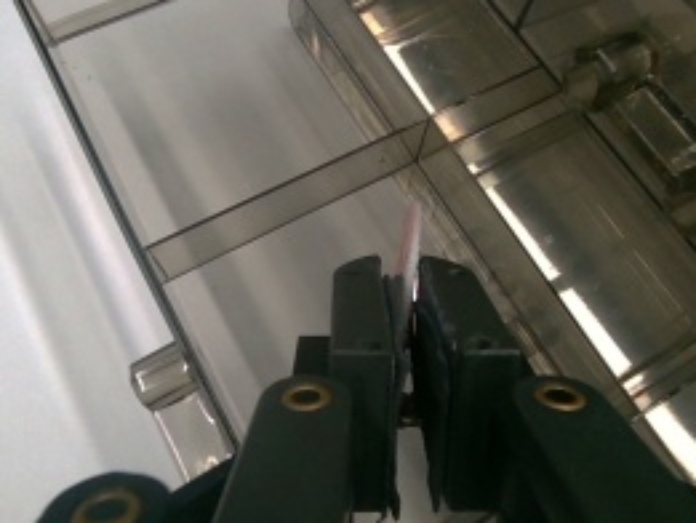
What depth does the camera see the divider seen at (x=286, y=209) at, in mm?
170 mm

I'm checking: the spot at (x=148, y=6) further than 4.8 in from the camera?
Yes

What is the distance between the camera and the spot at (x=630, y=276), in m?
0.155 m

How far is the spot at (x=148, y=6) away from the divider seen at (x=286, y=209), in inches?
3.5 in

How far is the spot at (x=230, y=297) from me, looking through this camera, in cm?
15.7 cm

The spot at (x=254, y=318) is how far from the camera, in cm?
15.6 cm

